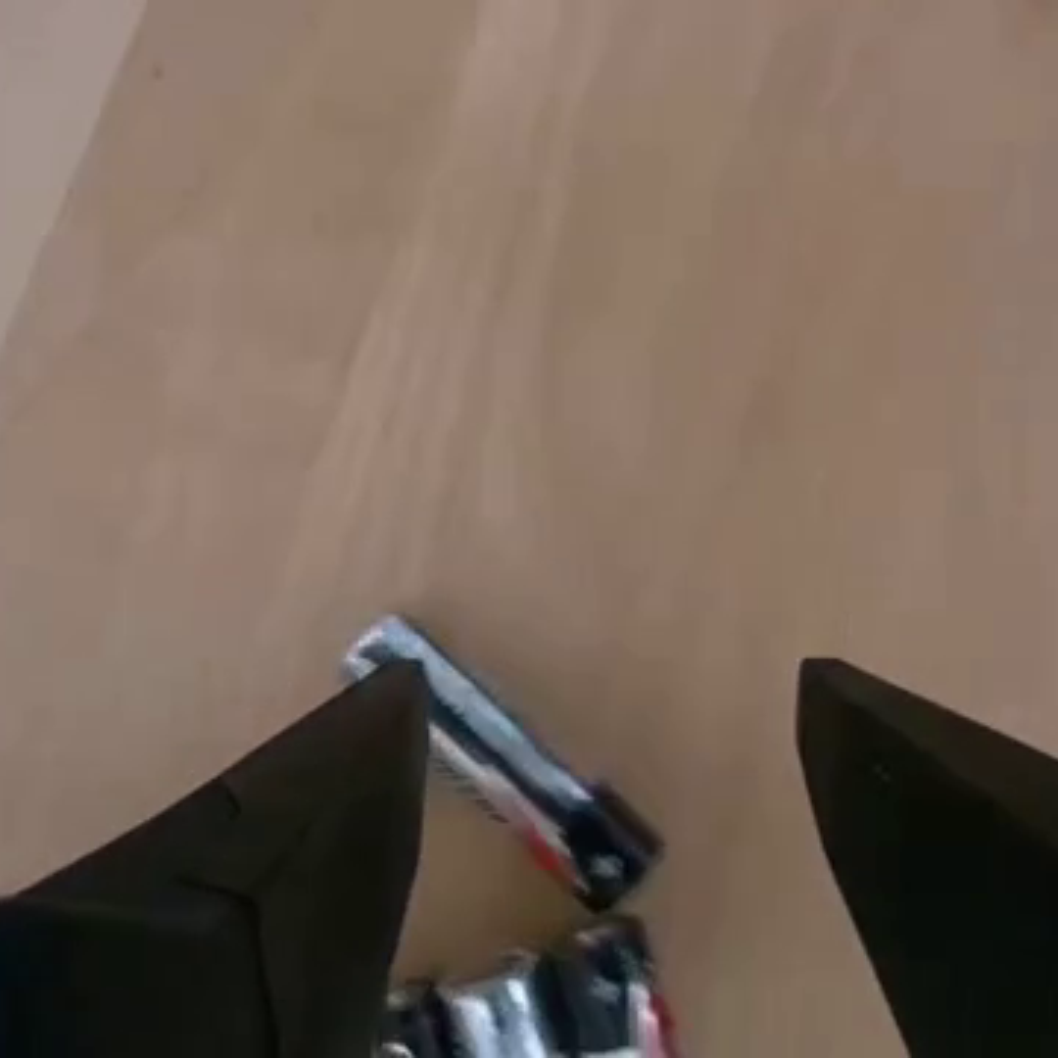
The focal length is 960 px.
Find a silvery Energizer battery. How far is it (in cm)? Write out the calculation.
Position in the image: (592, 839)
Edges: (371, 627), (637, 885)
Size in the image = √((637 - 371)² + (885 - 627)²) = 371 px
Physical size ≈ 5.0 cm
Distance from the camera = focal length · physical size / size in the image = 960 · 5.0 / 371 = 12.9 cm
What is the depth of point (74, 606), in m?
0.13
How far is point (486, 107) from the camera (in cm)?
14.6
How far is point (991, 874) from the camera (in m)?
0.07
